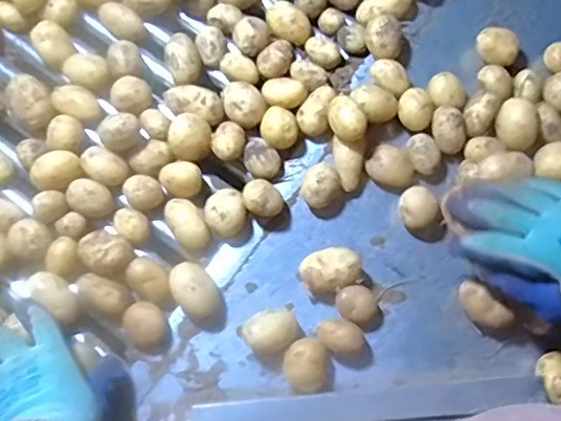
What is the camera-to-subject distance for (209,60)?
1.917 ft

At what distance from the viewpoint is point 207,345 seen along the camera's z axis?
535 mm

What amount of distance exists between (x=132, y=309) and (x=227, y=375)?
0.102m

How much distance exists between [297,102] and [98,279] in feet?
0.793

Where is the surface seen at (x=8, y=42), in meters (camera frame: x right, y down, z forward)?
(-0.272, -0.168, 0.602)

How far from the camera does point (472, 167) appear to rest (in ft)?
1.772

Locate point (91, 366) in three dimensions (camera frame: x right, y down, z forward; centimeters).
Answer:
(-15.8, 13.0, 50.1)

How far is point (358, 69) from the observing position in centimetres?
59.1

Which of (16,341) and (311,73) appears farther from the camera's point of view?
(311,73)

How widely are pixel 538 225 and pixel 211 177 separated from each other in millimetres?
290

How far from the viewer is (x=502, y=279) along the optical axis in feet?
1.559

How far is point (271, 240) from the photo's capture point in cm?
55.3

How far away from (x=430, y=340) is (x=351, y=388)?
3.29 inches

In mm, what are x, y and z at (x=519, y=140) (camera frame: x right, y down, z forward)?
(221, -64, 555)

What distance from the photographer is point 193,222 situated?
0.539 meters

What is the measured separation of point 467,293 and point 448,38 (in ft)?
0.879

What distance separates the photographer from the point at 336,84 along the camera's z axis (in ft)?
1.921

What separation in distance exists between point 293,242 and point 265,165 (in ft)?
0.246

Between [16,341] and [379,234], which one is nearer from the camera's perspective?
[16,341]

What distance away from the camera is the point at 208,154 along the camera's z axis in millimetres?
558
